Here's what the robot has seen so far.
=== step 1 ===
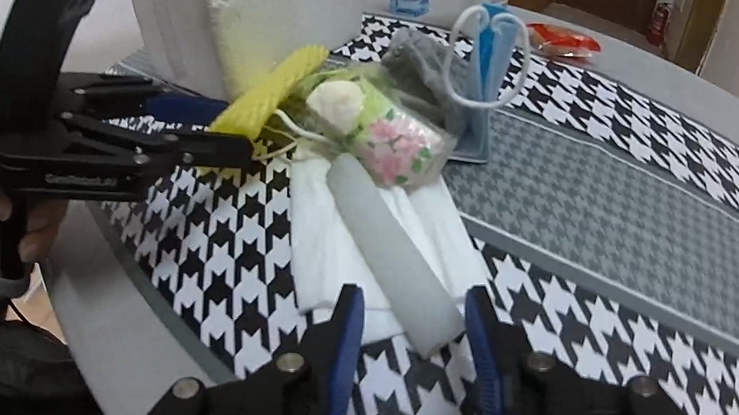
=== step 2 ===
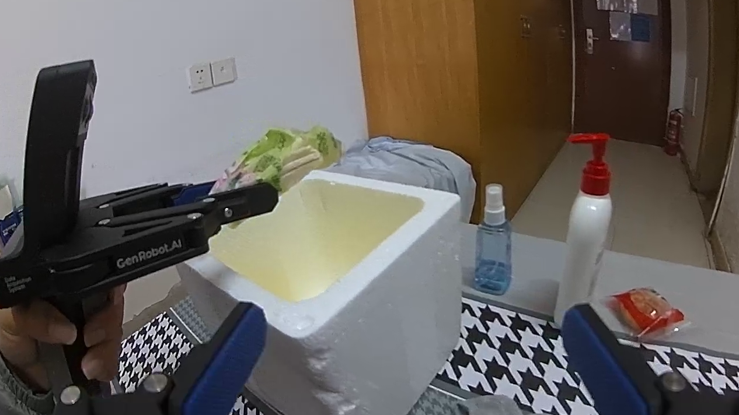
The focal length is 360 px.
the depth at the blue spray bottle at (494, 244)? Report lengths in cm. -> 38.1
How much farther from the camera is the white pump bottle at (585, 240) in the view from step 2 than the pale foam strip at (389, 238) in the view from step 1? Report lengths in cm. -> 14.0
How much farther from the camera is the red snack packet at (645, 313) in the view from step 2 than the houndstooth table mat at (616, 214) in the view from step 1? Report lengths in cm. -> 12.0
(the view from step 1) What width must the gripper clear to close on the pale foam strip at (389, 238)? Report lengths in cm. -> 2.1
